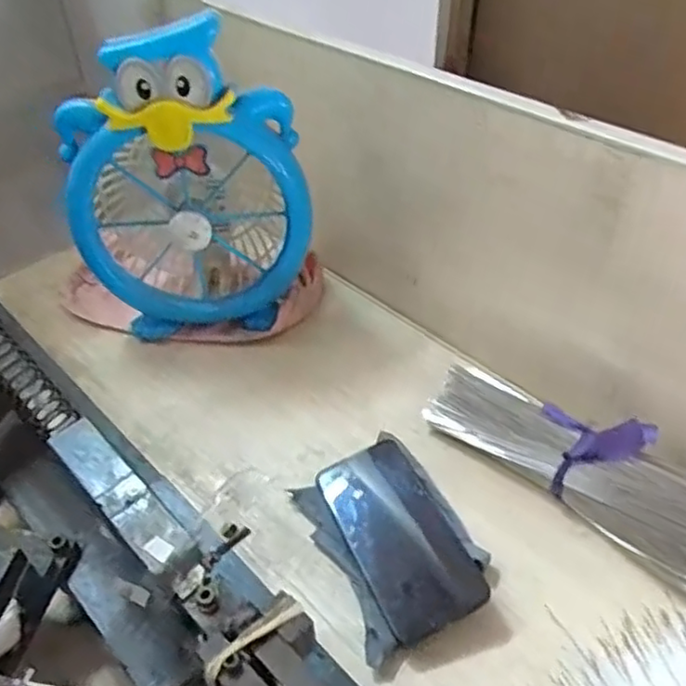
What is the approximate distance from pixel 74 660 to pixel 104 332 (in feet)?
1.151

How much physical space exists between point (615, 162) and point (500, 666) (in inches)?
14.35

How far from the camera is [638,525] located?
51.6 centimetres

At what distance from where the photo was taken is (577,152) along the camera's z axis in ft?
1.632

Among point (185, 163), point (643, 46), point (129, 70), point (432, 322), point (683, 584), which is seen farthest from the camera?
point (643, 46)

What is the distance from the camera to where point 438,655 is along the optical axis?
0.482m

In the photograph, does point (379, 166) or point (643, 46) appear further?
point (643, 46)

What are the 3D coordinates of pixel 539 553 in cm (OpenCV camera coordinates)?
(15.5, 16.6, 53.4)

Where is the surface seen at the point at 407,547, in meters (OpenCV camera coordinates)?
(0.049, 0.156, 0.518)

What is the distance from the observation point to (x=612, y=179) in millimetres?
485

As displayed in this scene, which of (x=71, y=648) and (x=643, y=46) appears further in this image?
(x=643, y=46)

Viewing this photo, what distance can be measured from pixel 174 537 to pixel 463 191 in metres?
0.401

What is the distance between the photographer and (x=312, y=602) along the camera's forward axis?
52.1 cm

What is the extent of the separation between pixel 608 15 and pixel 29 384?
5.633 ft

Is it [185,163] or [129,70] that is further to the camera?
[185,163]

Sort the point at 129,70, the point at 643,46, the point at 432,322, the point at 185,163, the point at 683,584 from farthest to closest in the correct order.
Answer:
1. the point at 643,46
2. the point at 432,322
3. the point at 185,163
4. the point at 129,70
5. the point at 683,584

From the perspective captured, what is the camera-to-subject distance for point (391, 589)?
0.505 meters

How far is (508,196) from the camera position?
0.582 meters

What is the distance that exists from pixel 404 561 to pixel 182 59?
0.430 meters

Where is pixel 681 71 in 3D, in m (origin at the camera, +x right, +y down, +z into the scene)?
(0.882, -0.705, 1.764)

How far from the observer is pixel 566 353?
1.985ft

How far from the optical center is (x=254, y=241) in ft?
2.506

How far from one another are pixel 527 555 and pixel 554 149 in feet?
1.034
